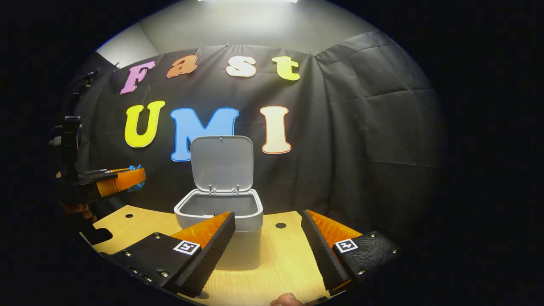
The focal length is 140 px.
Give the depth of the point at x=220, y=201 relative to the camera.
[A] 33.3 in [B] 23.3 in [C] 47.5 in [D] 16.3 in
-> D
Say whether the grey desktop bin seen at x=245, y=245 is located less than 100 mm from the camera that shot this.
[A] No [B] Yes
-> A
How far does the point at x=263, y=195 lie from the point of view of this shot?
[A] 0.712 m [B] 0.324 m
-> A
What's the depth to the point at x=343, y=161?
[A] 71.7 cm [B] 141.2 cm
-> A
